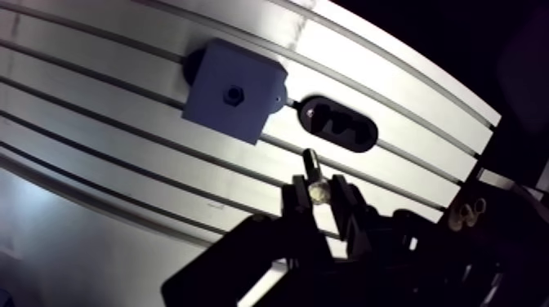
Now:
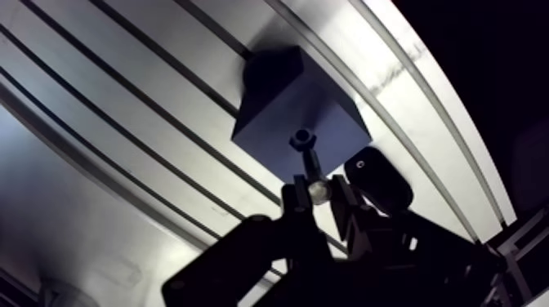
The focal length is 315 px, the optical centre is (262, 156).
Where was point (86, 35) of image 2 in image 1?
[64, 92]
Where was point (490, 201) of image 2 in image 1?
[461, 108]
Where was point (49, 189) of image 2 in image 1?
[71, 239]
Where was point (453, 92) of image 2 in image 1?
[362, 21]
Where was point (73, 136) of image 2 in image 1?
[78, 181]
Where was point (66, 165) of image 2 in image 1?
[79, 208]
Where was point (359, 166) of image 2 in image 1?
[310, 115]
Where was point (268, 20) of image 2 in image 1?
[189, 29]
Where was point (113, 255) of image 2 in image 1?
[145, 287]
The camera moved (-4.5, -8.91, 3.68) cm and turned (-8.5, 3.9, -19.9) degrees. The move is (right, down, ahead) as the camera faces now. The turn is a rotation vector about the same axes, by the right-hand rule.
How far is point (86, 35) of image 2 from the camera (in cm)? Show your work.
In image 1: (64, 92)
Lens distortion: too large to triangulate
Estimated depth: about 25.2 cm
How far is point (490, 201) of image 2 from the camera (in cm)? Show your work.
In image 1: (461, 108)
Lens distortion: too large to triangulate
Estimated depth: about 34.3 cm
